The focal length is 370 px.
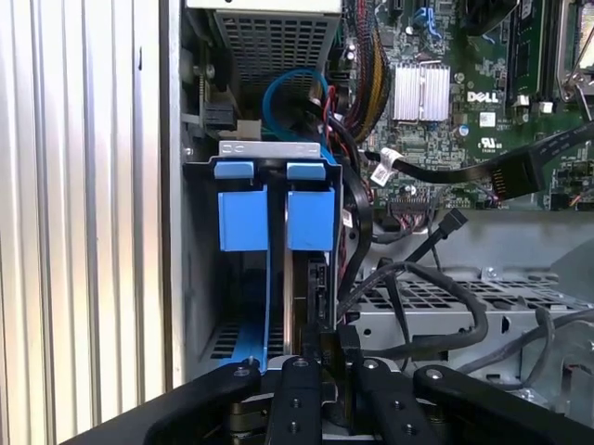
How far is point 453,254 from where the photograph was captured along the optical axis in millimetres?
320

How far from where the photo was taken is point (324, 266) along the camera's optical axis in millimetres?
170

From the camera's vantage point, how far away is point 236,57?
0.190 meters

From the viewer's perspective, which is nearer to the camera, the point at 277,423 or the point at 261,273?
the point at 277,423

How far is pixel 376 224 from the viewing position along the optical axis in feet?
1.000

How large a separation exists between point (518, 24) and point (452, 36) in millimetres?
50

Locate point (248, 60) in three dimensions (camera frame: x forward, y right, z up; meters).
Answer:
(0.196, -0.027, 0.089)

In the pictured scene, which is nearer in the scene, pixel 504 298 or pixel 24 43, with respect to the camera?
pixel 504 298

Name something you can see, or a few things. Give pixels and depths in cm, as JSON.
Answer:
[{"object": "disk", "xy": [299, 295], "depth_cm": 17.1}, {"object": "perforated grey cage", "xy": [445, 307], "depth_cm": 24.0}, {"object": "small dark plug", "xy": [327, 344], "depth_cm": 15.5}]

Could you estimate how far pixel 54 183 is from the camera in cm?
30.6

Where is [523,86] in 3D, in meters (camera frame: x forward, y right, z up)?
(0.278, 0.174, 0.107)

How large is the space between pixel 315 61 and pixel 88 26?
0.221m

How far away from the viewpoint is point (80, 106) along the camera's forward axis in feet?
0.994

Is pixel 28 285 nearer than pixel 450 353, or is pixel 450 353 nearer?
pixel 450 353

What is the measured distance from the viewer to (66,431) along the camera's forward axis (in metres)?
0.323

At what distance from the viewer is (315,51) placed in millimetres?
182

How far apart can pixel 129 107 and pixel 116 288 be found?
0.511 feet

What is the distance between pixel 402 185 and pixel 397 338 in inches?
5.03
